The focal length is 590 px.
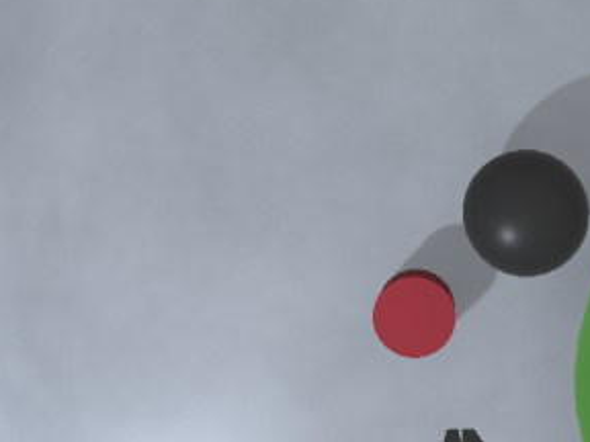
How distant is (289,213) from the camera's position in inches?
8.29

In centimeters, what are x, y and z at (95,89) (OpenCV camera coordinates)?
(-8.1, -5.3, 22.7)

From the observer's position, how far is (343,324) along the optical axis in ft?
0.685

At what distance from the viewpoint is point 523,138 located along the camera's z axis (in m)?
0.189

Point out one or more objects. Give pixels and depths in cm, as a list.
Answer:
- ball (525,213): 15.4 cm
- cap (414,314): 18.5 cm

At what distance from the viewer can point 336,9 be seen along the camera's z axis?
20.2cm

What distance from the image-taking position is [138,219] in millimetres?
225

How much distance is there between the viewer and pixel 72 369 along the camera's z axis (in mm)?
239

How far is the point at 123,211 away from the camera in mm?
227

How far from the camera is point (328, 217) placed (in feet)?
0.680
